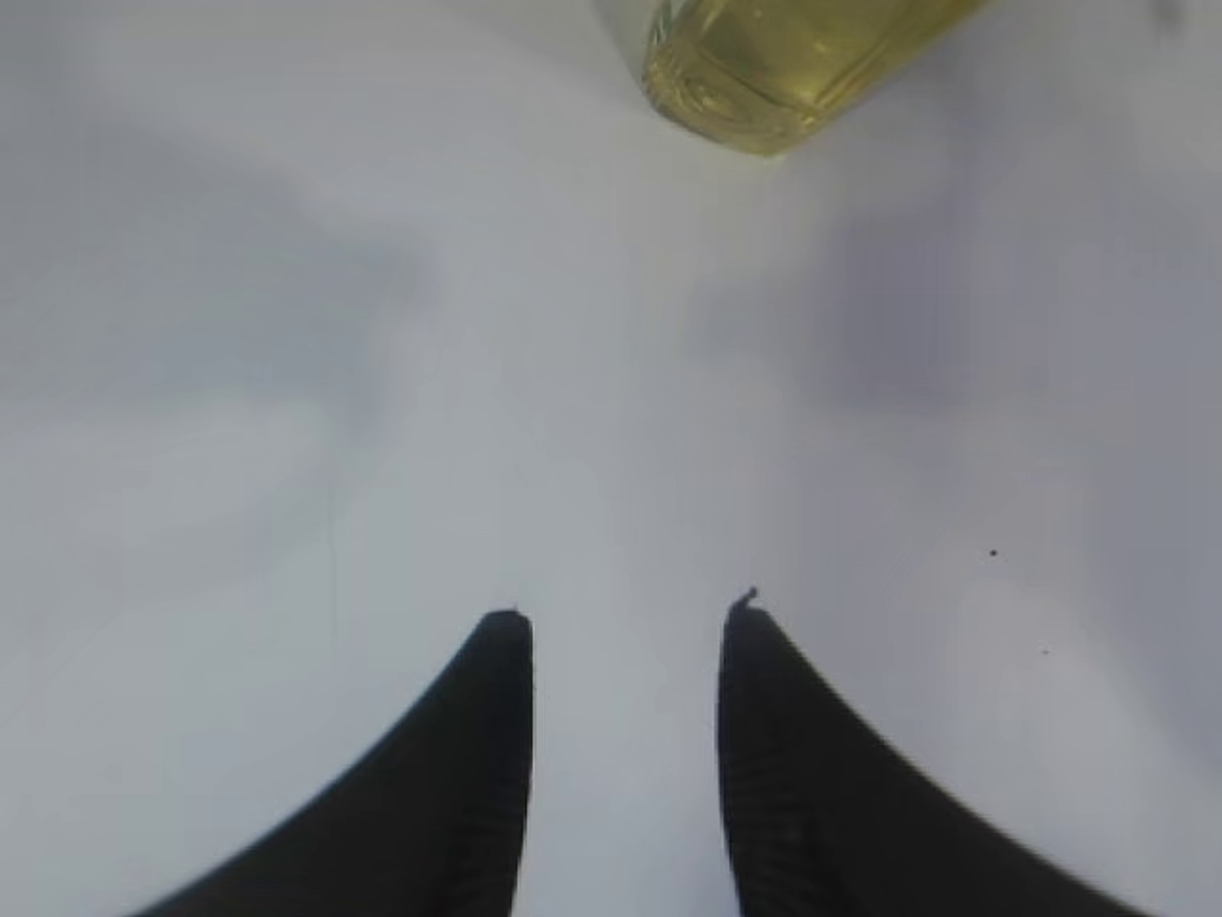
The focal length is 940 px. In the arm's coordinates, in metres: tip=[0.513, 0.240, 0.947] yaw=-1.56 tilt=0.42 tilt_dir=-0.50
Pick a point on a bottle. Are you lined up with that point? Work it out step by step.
Bottle: pixel (753, 75)
Where the gripper would land: (498, 525)
Offset right in the picture: about 0.069 m
Offset up in the picture: about 0.134 m
Picture right, in the arm's axes = (cos(yaw), sin(yaw)) = (cos(-1.56), sin(-1.56)) = (0.011, -1.000)
Picture up, in the arm's axes = (-sin(yaw), cos(yaw)) = (1.000, 0.011)
Move = offset right * picture right + offset up * picture up = 0.069 * (0.011, -1.000) + 0.134 * (1.000, 0.011) = (0.135, -0.068) m
Goal = tip + move = (0.513, 0.240) + (0.135, -0.068) = (0.648, 0.172) m
Length of the move = sqrt(0.135^2 + (-0.068)^2) = 0.151 m
Lined up (within 0.02 m)? 0.151 >= 0.02, so no
